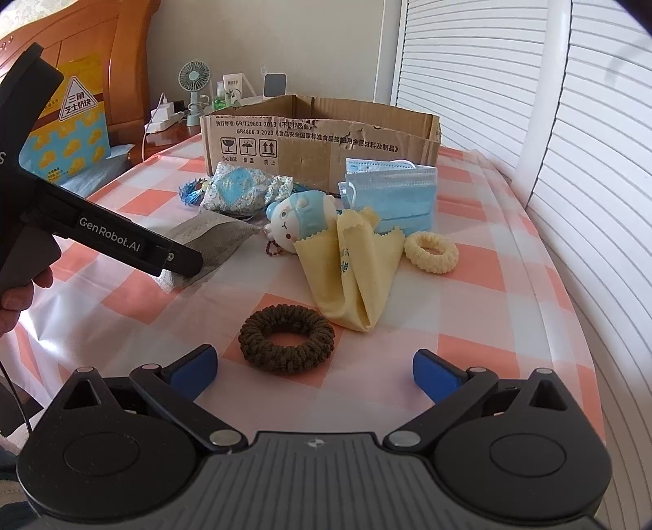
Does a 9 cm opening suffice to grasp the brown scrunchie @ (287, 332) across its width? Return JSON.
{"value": true}

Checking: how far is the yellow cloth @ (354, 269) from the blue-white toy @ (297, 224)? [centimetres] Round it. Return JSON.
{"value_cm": 5}

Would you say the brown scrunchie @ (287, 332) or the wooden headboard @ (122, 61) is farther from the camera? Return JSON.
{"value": "wooden headboard"}

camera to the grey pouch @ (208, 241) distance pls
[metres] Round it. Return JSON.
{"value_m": 0.21}

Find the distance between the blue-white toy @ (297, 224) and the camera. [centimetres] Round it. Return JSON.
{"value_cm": 20}

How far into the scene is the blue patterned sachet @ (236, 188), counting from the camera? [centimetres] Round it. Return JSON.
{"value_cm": 24}

